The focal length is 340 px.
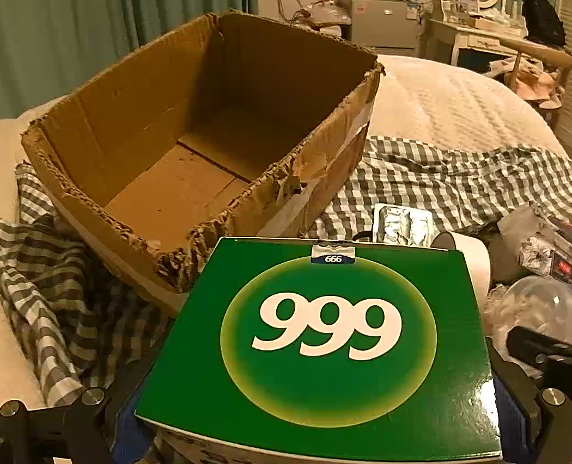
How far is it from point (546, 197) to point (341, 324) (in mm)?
409

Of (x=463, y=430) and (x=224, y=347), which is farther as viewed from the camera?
(x=224, y=347)

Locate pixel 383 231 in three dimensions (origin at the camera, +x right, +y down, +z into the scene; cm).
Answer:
(9.8, -0.1, 32.8)

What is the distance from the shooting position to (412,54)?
5.503 feet

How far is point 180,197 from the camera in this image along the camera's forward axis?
354 mm

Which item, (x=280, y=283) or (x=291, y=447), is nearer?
(x=291, y=447)

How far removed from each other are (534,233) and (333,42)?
0.828ft

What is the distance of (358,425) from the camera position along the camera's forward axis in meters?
0.065

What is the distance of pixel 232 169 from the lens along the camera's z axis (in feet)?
1.230

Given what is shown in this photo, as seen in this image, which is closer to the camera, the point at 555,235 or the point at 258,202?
the point at 258,202

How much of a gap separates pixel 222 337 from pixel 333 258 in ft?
0.146

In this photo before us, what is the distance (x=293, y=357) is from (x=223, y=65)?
397mm

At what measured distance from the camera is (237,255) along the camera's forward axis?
11.7 centimetres

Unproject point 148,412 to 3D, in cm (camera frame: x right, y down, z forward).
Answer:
(-3.6, 4.5, 7.2)

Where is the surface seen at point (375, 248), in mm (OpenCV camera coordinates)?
(30, 6, 110)

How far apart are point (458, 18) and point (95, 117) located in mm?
2151

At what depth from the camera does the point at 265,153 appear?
386 millimetres

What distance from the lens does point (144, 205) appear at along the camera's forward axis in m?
0.345

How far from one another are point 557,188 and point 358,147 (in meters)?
0.288

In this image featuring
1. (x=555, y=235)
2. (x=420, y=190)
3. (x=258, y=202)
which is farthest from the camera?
(x=420, y=190)

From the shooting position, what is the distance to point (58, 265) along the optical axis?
10.03 inches

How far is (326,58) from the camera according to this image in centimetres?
30.0

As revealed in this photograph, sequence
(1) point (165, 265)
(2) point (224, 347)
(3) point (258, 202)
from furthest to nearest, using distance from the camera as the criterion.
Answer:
(3) point (258, 202) → (1) point (165, 265) → (2) point (224, 347)
